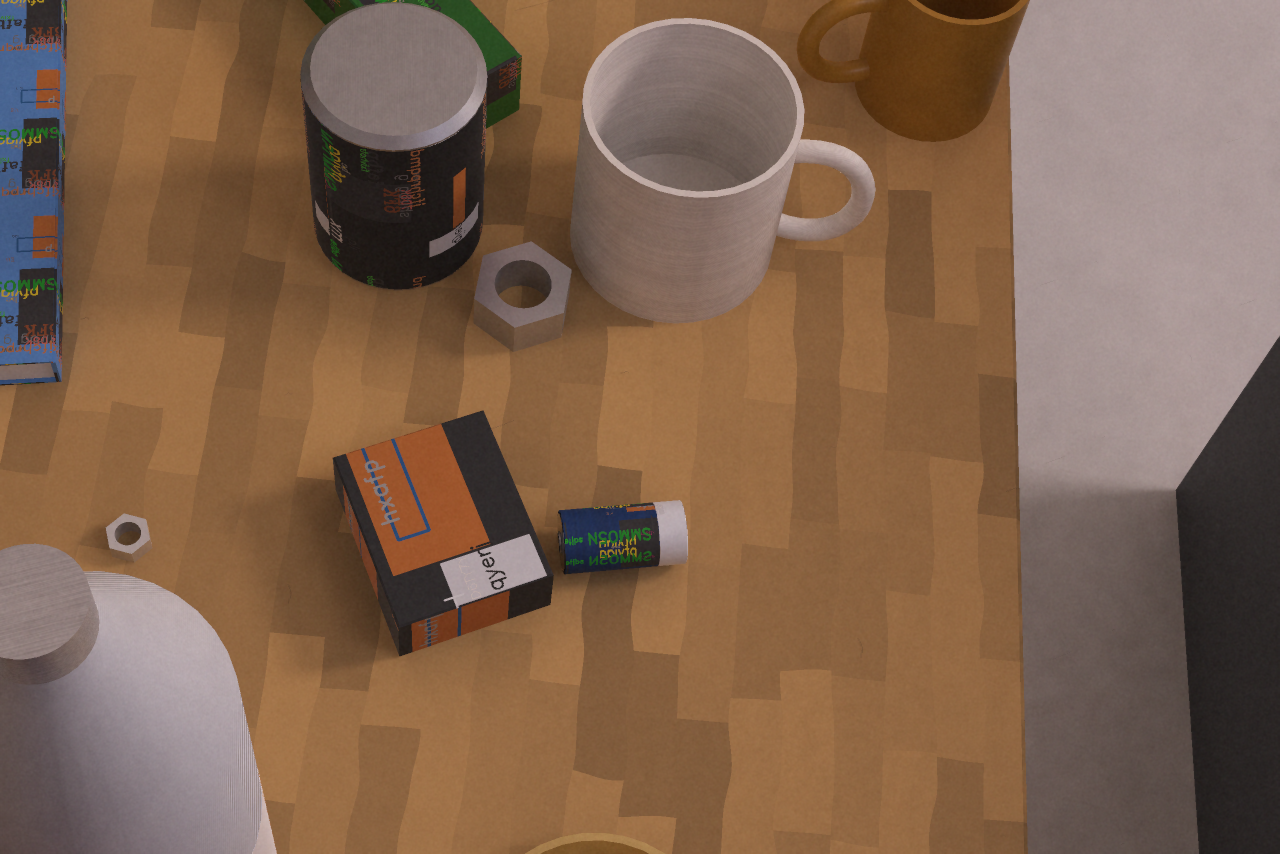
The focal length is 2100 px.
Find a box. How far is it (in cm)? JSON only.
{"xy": [442, 532], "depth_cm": 82.7}
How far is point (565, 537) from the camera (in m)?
0.835
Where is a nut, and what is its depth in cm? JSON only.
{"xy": [528, 273], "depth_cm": 91.1}
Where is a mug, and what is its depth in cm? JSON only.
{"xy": [920, 60], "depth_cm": 93.0}
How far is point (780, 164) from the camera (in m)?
0.845
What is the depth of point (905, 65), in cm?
93.8
